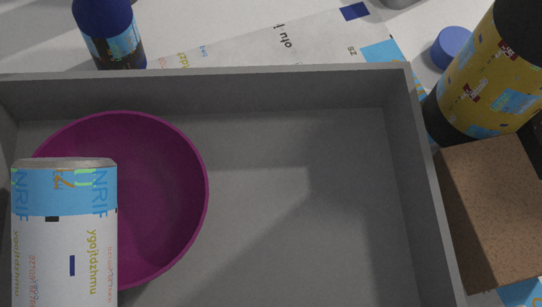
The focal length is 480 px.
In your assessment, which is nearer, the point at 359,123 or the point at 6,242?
the point at 6,242

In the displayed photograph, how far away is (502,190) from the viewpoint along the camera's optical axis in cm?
41.9

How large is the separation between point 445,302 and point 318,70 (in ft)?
0.72

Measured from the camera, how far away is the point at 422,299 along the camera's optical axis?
42.3cm

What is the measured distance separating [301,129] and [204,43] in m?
0.15

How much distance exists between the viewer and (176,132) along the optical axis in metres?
0.43

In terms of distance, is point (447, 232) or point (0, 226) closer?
point (447, 232)

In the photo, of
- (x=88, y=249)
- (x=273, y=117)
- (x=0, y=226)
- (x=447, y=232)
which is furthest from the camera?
(x=273, y=117)

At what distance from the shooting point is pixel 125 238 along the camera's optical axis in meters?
0.43

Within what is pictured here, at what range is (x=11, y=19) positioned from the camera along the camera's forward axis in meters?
0.53

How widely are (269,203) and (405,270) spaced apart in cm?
13.8

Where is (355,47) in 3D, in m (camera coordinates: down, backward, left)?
(-0.119, -0.542, -0.095)

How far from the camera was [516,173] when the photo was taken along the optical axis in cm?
42.7

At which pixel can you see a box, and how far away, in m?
[492, 211], 0.411 m

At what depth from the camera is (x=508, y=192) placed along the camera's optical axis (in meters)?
0.42

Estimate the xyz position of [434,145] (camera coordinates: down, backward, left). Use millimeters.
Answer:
(-8, -498, -168)

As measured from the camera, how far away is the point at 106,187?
0.32 metres

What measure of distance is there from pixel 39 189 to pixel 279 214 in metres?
0.22
